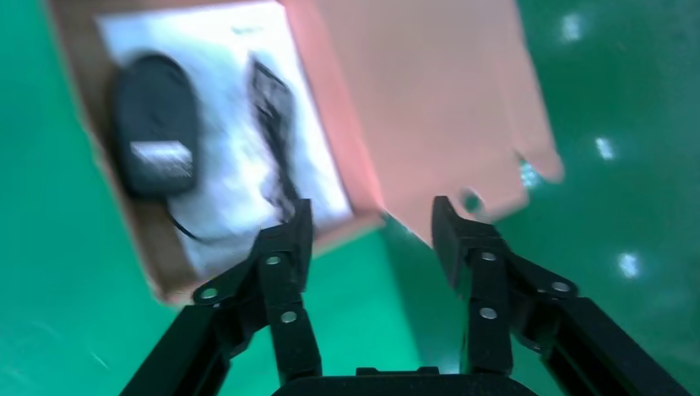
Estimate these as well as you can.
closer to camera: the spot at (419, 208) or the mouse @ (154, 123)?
mouse @ (154, 123)
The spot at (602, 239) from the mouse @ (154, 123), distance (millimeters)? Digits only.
566
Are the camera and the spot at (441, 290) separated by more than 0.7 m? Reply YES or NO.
NO.
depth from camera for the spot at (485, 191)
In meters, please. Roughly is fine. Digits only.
0.39
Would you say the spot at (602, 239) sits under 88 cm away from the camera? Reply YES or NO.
YES.
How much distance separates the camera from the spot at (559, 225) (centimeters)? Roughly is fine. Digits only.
48
